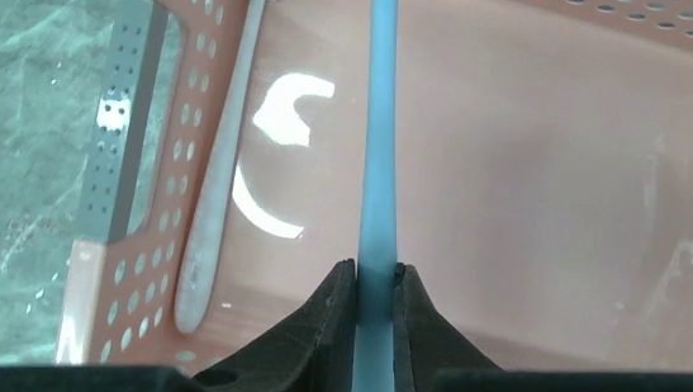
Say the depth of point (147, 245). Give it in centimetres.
21.7

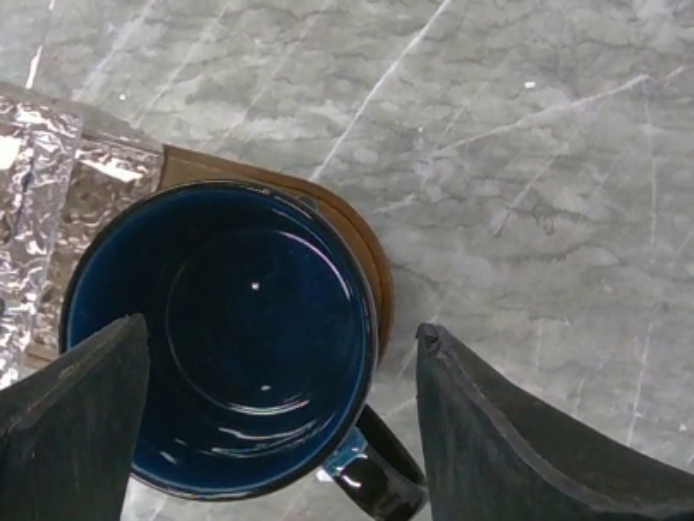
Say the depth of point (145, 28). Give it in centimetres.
32.0

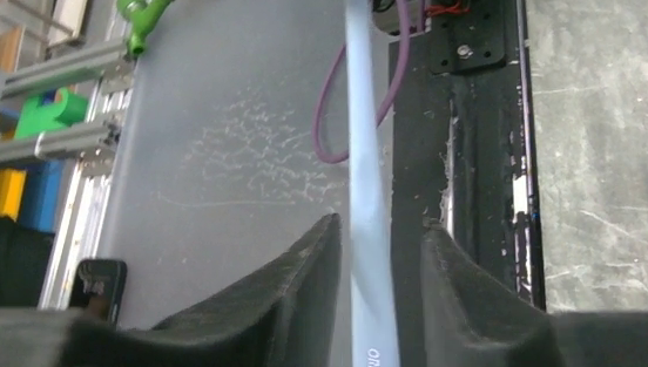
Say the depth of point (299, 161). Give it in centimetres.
51.8

